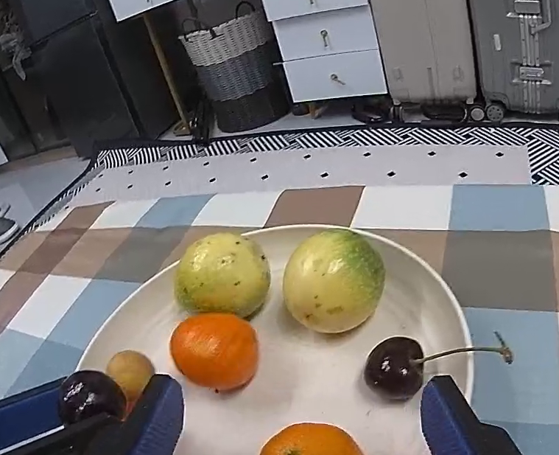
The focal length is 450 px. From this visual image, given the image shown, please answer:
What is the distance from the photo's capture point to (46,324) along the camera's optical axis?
0.386m

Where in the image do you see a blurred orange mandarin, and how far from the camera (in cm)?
(216, 351), 23.9 cm

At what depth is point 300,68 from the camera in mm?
2002

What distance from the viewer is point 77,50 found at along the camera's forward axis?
244.6 cm

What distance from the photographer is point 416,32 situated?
1.667 meters

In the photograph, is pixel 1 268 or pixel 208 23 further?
pixel 208 23

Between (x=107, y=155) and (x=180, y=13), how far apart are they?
101.3 centimetres

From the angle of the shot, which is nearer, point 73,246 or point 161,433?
point 161,433

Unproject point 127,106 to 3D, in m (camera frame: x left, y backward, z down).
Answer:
(0.921, -2.565, -0.742)

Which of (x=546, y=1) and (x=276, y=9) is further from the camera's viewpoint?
(x=276, y=9)

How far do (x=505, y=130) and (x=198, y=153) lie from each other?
4.751 ft

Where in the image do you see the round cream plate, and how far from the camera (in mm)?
(443, 324), 235 mm

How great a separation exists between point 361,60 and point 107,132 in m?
1.739

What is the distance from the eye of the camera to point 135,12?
2.124 meters

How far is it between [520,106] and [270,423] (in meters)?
1.852

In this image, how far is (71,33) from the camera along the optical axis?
2.380 meters

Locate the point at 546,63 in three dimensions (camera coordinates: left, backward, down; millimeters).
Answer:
(-1056, -1513, -690)

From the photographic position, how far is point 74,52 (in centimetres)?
246.3

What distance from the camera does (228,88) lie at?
221.1 cm

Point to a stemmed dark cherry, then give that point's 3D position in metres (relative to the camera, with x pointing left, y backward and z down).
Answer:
[395,368], at (-0.059, -0.216, 0.071)
